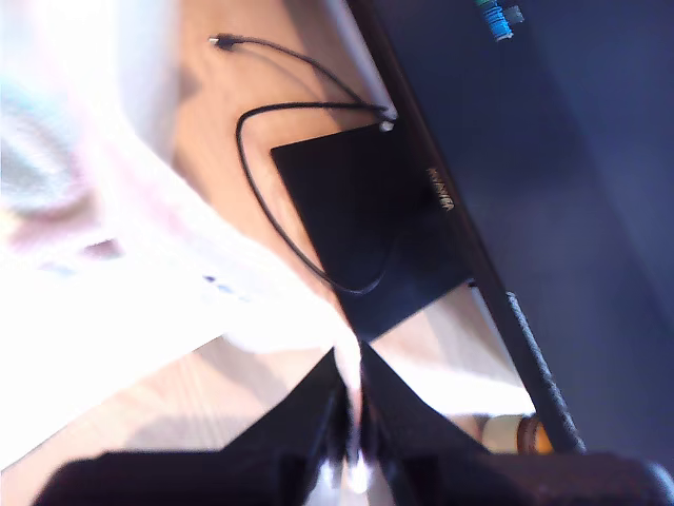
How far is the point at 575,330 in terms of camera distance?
30.2cm

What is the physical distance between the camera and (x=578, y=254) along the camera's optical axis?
0.944 ft

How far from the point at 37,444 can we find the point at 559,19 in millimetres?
362

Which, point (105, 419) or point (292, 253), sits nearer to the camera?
point (105, 419)

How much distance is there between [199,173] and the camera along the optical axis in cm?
35.5

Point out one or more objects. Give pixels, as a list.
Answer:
- cable (262, 201)
- towel (127, 242)

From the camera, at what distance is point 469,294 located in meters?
0.50

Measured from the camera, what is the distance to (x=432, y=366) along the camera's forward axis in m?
0.44

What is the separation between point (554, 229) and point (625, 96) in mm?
81

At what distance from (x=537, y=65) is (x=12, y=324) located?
324 mm

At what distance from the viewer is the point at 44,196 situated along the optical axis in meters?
0.26

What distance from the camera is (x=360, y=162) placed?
447mm

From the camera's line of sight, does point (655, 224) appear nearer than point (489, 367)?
Yes

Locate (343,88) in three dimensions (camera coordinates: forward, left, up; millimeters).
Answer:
(474, 0, 167)

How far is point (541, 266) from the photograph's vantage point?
0.30 meters

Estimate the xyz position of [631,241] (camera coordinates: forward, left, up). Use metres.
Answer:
(0.267, -0.160, 0.008)

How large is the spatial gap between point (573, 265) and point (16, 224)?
1.046 feet

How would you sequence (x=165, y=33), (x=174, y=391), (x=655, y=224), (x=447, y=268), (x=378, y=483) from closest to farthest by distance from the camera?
(x=378, y=483), (x=655, y=224), (x=174, y=391), (x=165, y=33), (x=447, y=268)
